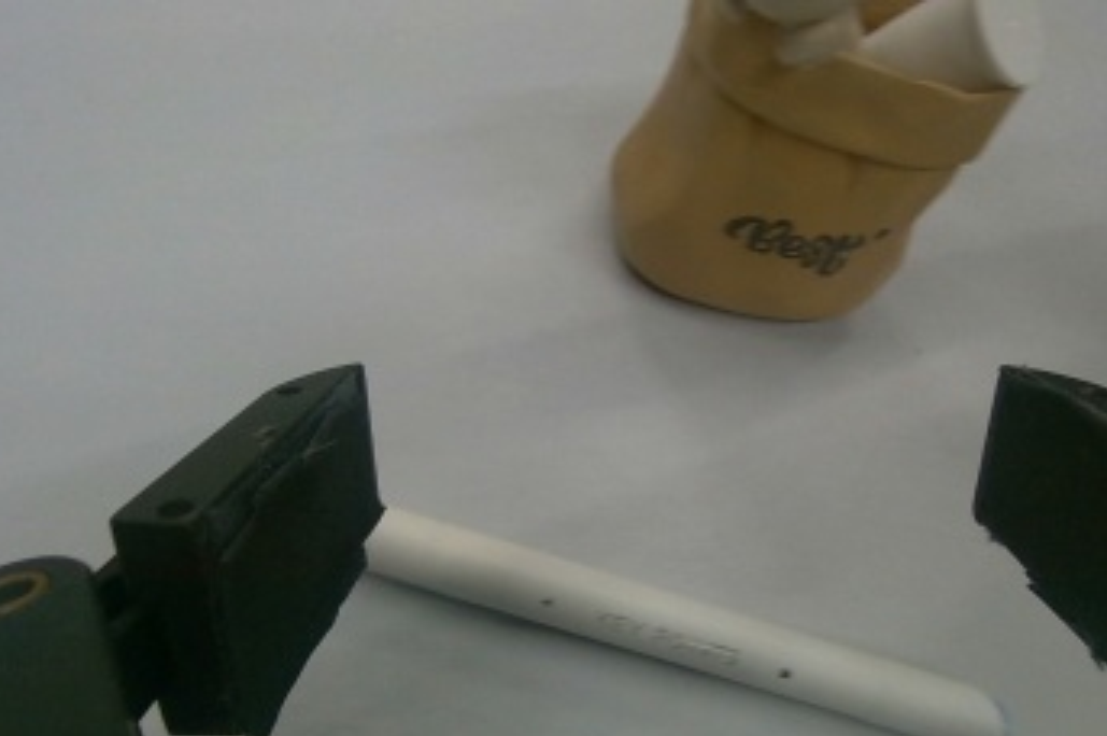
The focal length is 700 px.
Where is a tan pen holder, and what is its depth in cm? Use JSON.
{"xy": [785, 163], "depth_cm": 15.5}
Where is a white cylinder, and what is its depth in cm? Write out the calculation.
Location: (424, 553)
Endpoints: (680, 664), (698, 605)
Apparent size = sqrt((698 - 680)**2 + (664 - 605)**2) = 62 px
Real size ~ 1.2 cm
Depth = focal length * real size / apparent size = 700 * 1.2 / 62 = 13.5 cm
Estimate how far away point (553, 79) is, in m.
0.249
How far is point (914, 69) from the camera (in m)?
0.140
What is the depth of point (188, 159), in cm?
18.8
